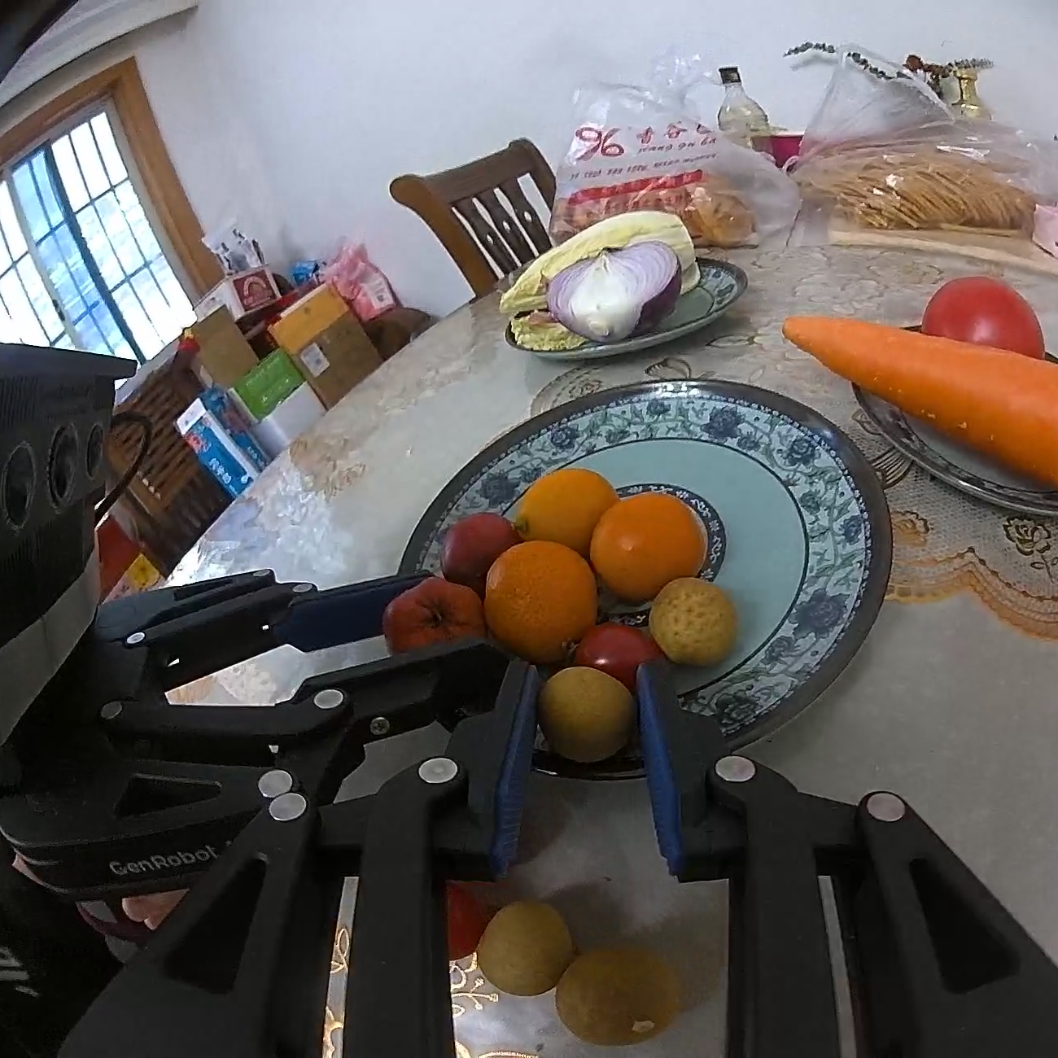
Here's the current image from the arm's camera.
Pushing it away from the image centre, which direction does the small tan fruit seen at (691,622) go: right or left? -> right
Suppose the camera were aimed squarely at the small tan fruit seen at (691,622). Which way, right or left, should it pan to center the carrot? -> right
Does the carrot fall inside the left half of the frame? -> no
